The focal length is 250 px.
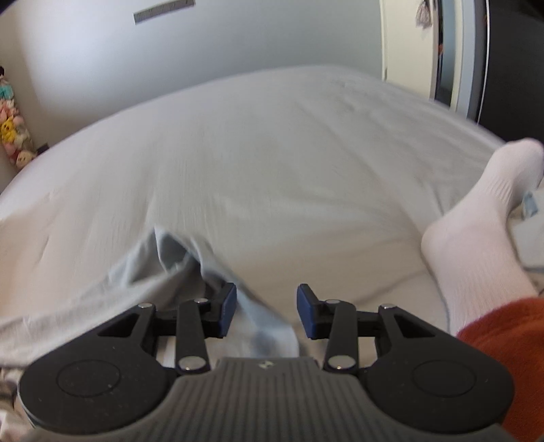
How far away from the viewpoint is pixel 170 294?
0.189m

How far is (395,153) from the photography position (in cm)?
35.6

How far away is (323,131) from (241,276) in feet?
1.038

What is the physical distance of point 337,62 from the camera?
5.101ft

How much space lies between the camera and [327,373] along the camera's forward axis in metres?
0.053

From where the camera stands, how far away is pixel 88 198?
391 millimetres

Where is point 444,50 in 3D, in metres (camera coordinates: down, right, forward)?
(-1.026, 1.014, 0.906)

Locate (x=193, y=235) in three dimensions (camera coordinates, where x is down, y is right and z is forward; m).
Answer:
(0.007, -0.083, 0.284)

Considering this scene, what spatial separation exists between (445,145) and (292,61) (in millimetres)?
1547

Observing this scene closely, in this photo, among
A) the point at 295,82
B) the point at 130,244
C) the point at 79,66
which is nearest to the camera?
the point at 130,244

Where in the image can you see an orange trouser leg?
(510,357)

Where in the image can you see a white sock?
[476, 245]

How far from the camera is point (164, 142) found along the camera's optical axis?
0.495 m

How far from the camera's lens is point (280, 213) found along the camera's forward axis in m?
0.291

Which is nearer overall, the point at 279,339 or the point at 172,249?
the point at 279,339

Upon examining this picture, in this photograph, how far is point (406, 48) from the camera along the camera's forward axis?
1.257m

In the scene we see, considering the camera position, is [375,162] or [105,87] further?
[105,87]

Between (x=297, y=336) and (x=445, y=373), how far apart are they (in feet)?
0.433

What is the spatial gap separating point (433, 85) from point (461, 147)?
128.7cm
